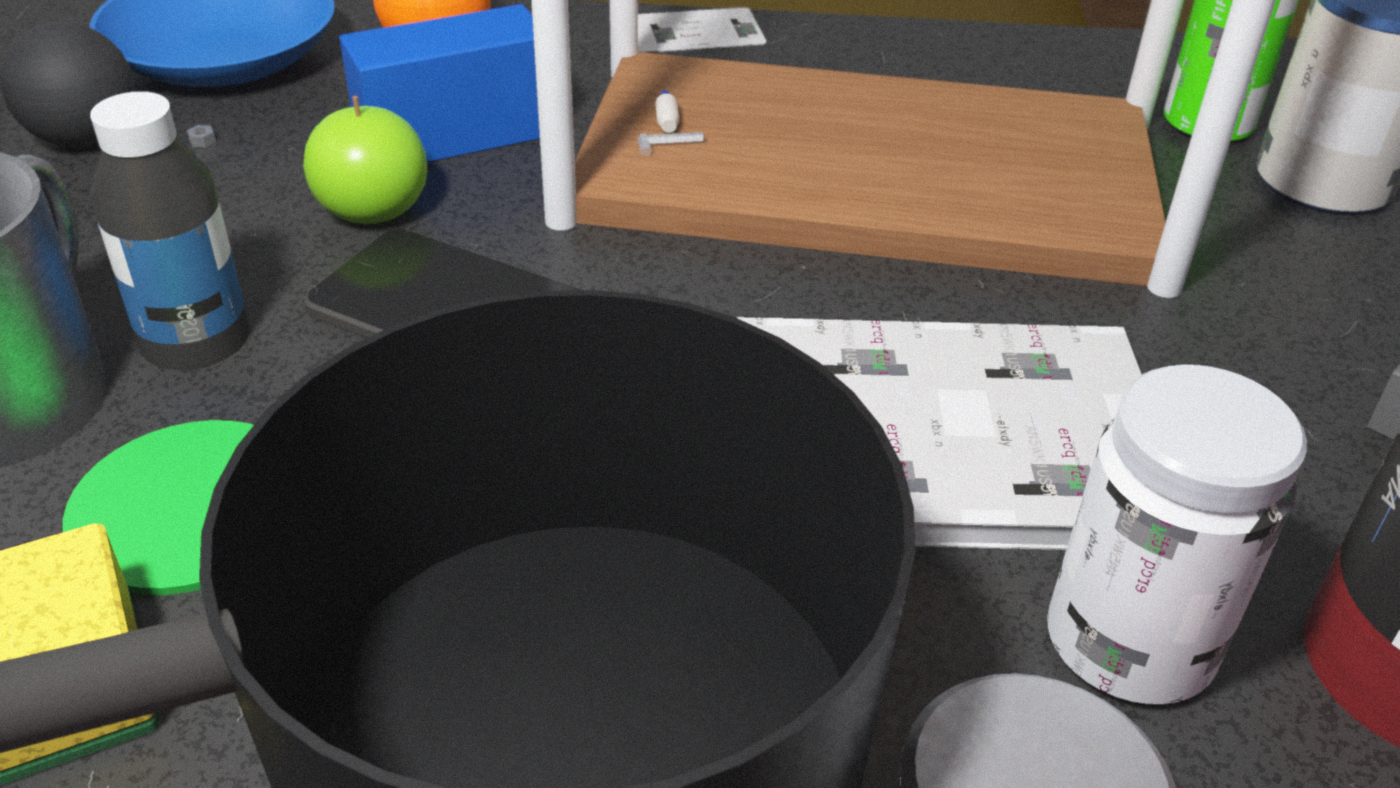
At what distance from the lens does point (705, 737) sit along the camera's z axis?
44.7 centimetres

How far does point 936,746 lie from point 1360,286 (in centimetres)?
39.9

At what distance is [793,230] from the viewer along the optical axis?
672 millimetres

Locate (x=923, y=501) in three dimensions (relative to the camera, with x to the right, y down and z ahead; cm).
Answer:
(8.8, 4.3, 52.1)

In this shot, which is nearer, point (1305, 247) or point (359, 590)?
point (359, 590)

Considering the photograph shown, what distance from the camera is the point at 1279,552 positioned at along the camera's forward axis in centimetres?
52.4

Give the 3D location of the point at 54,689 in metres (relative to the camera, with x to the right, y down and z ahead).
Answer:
(-0.155, 0.071, 0.316)

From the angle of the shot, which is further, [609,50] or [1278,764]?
[609,50]

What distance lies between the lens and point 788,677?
0.47 m

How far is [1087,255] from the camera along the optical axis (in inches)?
25.76

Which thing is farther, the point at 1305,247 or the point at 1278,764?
the point at 1305,247

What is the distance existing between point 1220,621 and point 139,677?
32.9 cm

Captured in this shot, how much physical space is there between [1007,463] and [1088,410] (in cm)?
5.3

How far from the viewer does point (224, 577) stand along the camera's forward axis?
369mm

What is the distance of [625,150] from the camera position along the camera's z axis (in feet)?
2.35

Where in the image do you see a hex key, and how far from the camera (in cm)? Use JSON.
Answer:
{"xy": [667, 140], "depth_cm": 71.8}

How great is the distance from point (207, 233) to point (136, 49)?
1.023 feet

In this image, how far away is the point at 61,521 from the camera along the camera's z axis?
0.52 metres
